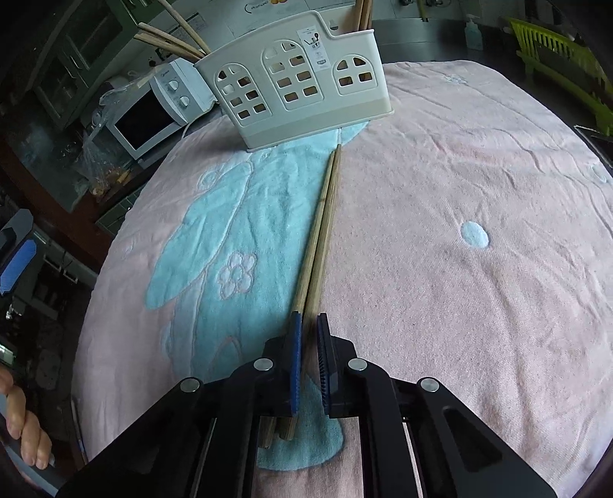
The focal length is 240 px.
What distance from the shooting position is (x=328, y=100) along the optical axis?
0.21 meters

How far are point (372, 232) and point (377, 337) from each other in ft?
0.22

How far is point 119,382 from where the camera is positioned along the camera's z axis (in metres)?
0.16

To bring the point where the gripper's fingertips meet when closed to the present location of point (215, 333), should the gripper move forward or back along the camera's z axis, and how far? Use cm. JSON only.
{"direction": "forward", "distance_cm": 2.4}

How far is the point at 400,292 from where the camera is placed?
0.403ft

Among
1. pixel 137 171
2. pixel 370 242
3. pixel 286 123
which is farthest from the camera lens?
pixel 137 171

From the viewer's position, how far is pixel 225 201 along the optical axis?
9.19 inches

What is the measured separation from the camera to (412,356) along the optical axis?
103 millimetres

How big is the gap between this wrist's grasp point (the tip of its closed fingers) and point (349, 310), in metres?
0.03

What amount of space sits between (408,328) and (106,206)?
1.15 m

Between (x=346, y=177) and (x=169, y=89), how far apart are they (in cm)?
75.8

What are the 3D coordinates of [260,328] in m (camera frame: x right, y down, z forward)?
(-0.028, 0.043, 0.143)

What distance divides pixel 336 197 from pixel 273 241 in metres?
0.06

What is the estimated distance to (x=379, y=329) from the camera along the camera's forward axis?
0.12 m

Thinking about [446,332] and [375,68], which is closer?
[446,332]

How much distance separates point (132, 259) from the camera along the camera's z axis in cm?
25.6

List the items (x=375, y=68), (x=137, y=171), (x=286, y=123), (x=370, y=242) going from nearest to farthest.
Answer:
1. (x=370, y=242)
2. (x=375, y=68)
3. (x=286, y=123)
4. (x=137, y=171)

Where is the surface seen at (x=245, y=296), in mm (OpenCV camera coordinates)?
(-42, 25, 161)

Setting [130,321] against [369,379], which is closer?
[369,379]

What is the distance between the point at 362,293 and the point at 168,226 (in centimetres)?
24.4

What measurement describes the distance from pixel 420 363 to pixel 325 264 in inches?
3.26

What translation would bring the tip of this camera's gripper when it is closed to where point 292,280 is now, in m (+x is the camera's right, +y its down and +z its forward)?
(-0.010, -0.024, 0.024)

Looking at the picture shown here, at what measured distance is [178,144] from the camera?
0.49 metres

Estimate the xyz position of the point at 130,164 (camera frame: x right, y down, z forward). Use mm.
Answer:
(-828, -454, 815)

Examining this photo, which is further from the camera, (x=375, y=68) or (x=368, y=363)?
(x=375, y=68)

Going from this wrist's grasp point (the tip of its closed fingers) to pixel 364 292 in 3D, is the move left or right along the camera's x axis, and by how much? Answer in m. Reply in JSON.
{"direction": "right", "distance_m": 0.033}

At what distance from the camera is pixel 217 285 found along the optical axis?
17.7cm
